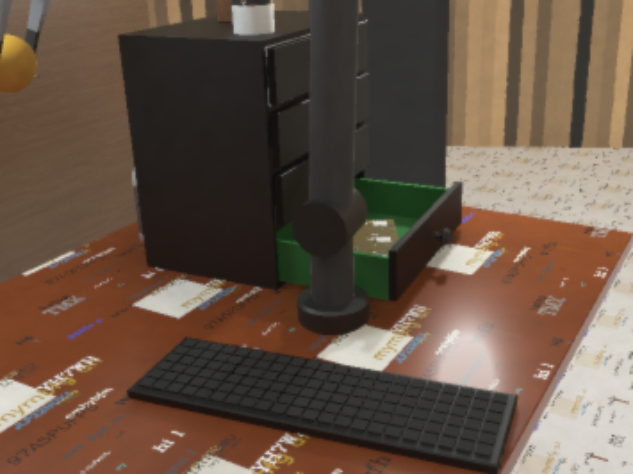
[INFO] 3D distance between the keyboard @ (334, 403) and the spot at pixel (302, 335): 7.5 inches
[INFO] the spot at pixel (314, 266) distance from the spot at pixel (332, 385): 7.5 inches
[INFO] true distance the spot at pixel (143, 123) to the spot at pixel (116, 218): 25.5 inches
[INFO] camera depth of the keyboard @ (334, 403): 34.0 inches
[INFO] the spot at pixel (302, 335) distance from viewpoint: 41.0 inches
[INFO] the spot at pixel (143, 123) range from camera: 46.2 inches
[INFO] the spot at pixel (22, 353) distance to camera: 40.7 inches
